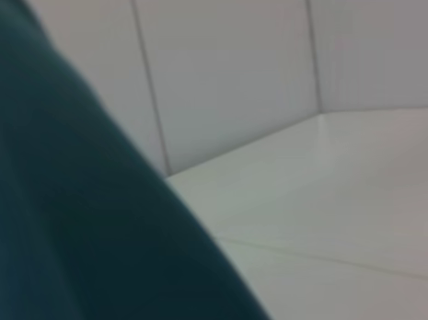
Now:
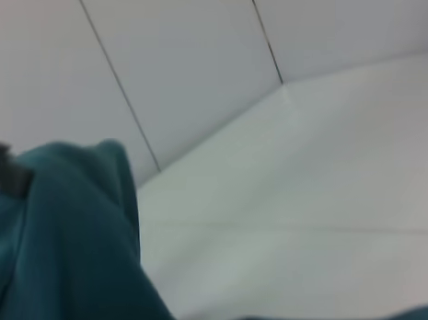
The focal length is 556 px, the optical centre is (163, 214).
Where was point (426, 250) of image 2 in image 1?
out of view
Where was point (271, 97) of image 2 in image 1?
[309, 126]
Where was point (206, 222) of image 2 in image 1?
[236, 240]
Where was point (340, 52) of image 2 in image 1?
[400, 91]
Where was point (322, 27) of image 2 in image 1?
[387, 58]
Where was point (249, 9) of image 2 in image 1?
[307, 23]
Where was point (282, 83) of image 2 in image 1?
[320, 111]
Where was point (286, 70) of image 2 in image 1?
[331, 100]
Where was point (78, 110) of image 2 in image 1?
[93, 80]
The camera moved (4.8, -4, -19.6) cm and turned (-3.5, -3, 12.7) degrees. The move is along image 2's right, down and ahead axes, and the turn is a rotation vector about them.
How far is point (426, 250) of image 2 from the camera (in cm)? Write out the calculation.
In image 1: out of view, so can't triangulate
Estimated depth ≈ 50.1 cm
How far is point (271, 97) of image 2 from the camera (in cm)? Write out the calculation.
In image 1: (309, 126)
Lens distortion: small
Corrected for the turn = (309, 126) rotated by (3.5, 3, -12.7) degrees = (315, 55)
Shift in x = 315 - 271 = 44 px
Pixels from centre = 315 - 163 = 152 px
Depth = (focal length · move right - pixels from centre · move ahead) / shift = (556 · 4.8 - 152 · (-19.6)) / 44 = (2668.8 - (-2979.2)) / 44 = 5648 / 44 = 128.4 cm
